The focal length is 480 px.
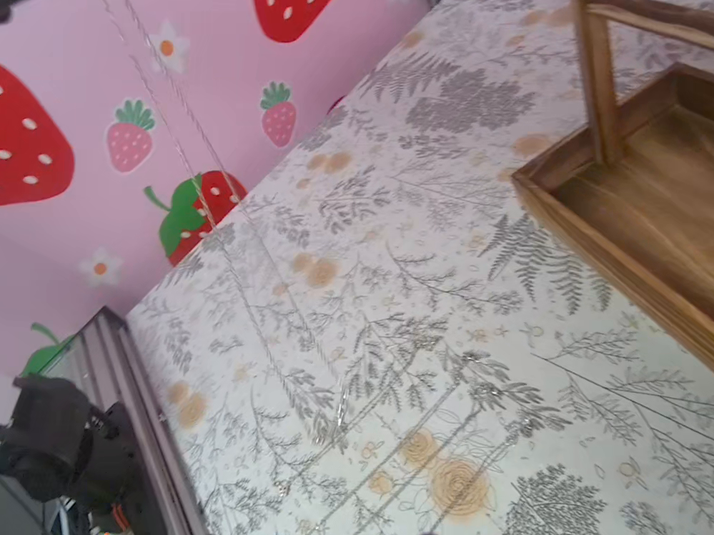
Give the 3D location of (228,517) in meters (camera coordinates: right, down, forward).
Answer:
(-0.116, 0.209, 0.406)

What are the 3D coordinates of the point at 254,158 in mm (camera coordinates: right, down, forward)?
(-172, -166, 778)

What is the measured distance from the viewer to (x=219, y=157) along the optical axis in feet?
2.42

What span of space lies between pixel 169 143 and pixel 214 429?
41.3 cm

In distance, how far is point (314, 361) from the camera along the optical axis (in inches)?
18.70

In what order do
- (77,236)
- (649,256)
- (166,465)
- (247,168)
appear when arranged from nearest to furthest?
(649,256) < (166,465) < (77,236) < (247,168)

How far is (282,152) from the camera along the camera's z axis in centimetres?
80.5

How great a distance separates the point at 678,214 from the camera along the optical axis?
416 mm

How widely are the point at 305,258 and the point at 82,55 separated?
38.0cm

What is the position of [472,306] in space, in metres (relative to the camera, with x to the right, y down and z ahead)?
(0.095, 0.033, 0.441)

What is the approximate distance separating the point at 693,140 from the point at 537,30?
10.61 inches

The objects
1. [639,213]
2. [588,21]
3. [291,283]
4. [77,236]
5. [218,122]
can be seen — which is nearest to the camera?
[588,21]

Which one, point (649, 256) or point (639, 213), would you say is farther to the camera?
point (639, 213)

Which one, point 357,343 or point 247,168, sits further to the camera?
point 247,168

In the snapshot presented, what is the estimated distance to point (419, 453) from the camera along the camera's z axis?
0.38 metres

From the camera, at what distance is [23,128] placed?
1.854 ft

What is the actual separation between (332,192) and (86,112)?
1.136 ft

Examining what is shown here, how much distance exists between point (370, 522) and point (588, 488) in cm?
14.5

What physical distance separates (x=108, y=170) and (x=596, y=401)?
0.63m

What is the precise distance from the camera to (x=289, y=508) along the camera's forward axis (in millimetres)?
390

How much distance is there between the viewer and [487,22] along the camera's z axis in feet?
2.32

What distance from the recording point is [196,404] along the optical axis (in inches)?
19.86
